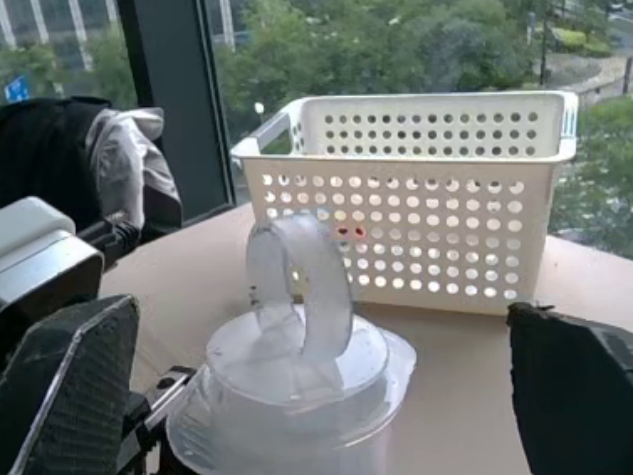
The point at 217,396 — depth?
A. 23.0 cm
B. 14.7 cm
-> B
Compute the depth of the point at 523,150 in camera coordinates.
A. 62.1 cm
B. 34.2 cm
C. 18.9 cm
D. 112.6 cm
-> A
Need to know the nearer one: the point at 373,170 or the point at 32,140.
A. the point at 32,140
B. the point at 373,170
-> B
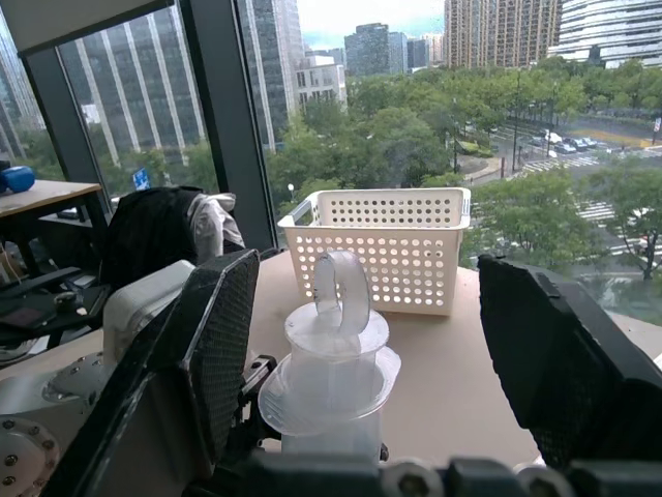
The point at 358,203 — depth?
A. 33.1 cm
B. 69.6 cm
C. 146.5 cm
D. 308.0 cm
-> B
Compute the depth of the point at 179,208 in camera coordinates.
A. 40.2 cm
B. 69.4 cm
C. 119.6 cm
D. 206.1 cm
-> C
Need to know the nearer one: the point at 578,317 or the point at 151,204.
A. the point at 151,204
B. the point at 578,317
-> B
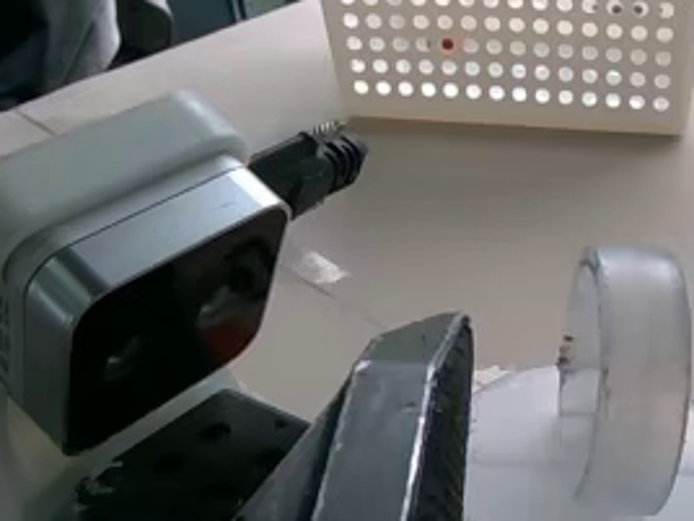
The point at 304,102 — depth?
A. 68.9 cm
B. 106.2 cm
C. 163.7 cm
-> A
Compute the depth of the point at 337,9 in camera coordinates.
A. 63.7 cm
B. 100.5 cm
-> A
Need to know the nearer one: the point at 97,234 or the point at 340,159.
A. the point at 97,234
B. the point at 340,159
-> A
